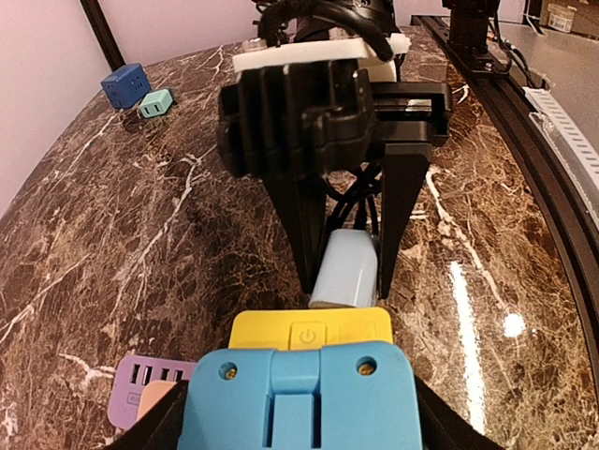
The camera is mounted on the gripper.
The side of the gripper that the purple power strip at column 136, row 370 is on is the left.
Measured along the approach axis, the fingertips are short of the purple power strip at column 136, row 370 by 3in.
